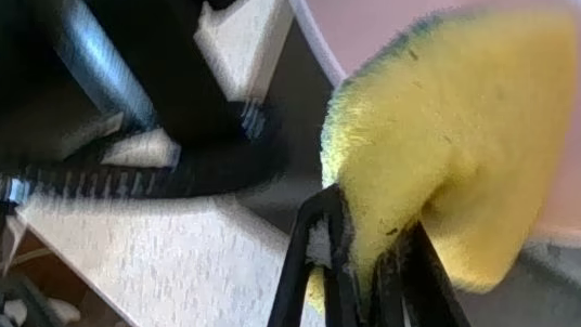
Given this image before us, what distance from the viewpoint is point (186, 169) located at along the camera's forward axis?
132 mm

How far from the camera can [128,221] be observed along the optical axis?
439mm

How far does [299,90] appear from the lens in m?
0.414

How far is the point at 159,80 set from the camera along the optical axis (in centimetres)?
12.3

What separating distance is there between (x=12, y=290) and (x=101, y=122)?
0.454m

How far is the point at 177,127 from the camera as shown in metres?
0.129

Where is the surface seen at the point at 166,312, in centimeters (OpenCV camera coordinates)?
(-7.4, 8.9, 41.1)

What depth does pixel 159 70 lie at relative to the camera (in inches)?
4.80

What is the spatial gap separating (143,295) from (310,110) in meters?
0.153

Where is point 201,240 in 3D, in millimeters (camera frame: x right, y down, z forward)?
(-51, 44, 397)

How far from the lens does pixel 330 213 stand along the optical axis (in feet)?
0.406

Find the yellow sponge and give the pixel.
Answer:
(450,121)

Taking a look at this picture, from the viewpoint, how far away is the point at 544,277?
1.592 ft
